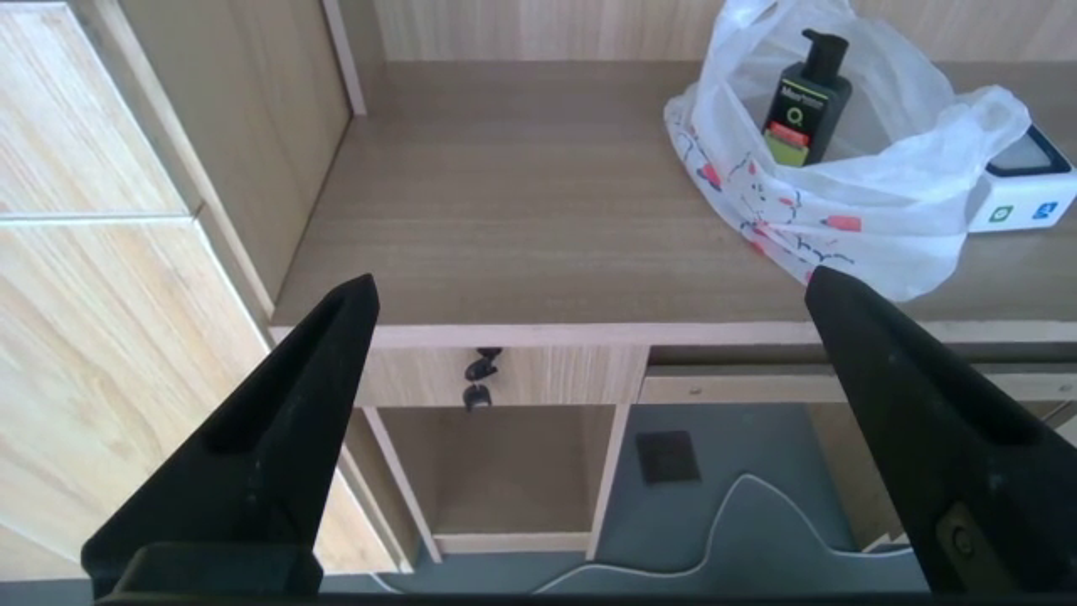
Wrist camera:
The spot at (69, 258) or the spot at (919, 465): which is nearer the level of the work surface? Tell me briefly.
The one that's lower is the spot at (69, 258).
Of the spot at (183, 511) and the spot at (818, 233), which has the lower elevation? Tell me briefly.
The one that's lower is the spot at (818, 233).
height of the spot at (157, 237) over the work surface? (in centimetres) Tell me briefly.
Measured up from the work surface, the spot at (157, 237) is at 9.4 cm.
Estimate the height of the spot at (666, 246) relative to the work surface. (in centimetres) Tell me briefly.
Relative to the work surface, the height of the spot at (666, 246) is 0.0 cm.
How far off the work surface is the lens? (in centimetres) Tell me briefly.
The camera is 35.2 cm above the work surface.
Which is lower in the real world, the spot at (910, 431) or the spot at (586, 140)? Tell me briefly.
The one that's lower is the spot at (586, 140).
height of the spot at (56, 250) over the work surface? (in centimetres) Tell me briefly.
Measured up from the work surface, the spot at (56, 250) is at 8.5 cm.
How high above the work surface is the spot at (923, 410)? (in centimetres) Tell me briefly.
The spot at (923, 410) is 27.6 cm above the work surface.
